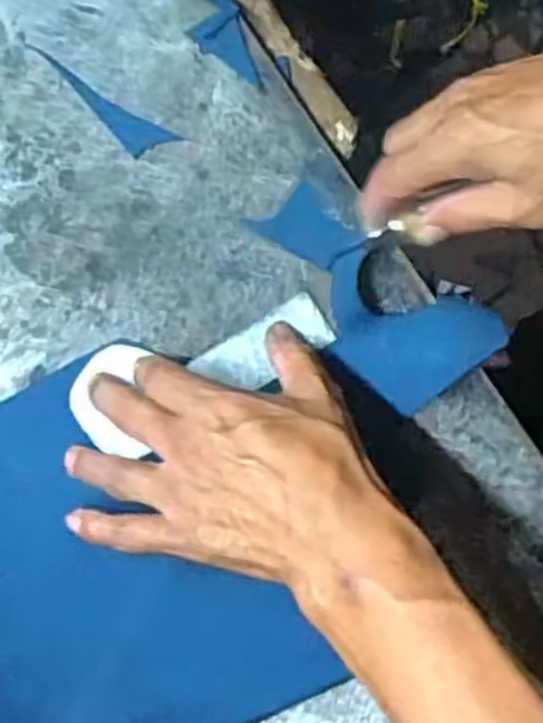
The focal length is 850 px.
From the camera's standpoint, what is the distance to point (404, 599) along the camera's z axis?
32.5 cm

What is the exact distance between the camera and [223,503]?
38.1 centimetres

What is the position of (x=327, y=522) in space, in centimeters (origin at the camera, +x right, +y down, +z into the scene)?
(2.3, 6.3, 35.1)

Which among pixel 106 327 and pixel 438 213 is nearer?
pixel 438 213

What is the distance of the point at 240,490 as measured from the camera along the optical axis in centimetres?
37.6

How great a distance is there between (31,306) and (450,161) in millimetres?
243

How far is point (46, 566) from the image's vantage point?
17.45 inches

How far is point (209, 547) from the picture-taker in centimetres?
38.9

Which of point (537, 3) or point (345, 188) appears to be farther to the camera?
point (537, 3)

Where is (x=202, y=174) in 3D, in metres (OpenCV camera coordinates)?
(-0.039, -0.106, 0.477)

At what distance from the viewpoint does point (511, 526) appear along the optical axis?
43.6 cm

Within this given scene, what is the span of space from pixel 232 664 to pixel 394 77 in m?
1.29

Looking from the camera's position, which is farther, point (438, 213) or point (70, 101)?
point (70, 101)

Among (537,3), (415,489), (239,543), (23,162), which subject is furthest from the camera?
(537,3)

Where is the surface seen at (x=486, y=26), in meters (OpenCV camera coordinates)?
(0.400, -0.624, 1.505)

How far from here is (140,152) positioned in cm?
48.4

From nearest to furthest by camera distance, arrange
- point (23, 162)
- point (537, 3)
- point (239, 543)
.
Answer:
point (239, 543) < point (23, 162) < point (537, 3)

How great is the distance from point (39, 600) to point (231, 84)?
0.939ft

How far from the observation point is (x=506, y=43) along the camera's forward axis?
1504 mm

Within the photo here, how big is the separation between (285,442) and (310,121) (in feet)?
0.66

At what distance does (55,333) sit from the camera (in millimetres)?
472

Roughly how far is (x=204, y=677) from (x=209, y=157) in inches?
10.49

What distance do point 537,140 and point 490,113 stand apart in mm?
23
